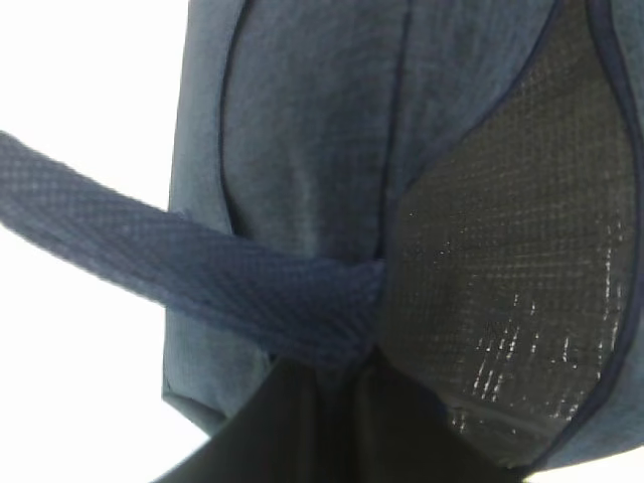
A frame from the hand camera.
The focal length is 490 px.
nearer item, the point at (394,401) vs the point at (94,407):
point at (394,401)
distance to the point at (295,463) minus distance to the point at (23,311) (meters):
-0.237
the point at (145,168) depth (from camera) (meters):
0.317
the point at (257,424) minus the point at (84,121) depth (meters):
-0.240
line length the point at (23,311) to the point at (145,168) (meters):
0.112
